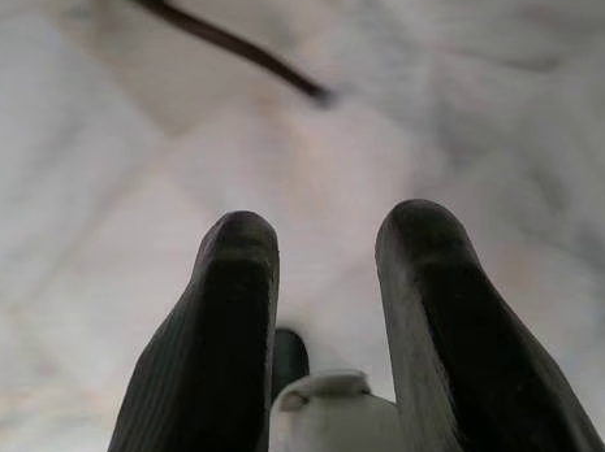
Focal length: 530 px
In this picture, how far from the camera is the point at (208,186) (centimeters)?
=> 67.6 cm
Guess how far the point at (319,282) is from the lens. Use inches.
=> 26.6 in
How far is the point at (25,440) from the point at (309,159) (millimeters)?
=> 488 mm
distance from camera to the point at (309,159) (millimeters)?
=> 694 mm
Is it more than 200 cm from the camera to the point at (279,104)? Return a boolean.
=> False
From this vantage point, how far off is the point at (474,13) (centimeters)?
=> 81.5 cm
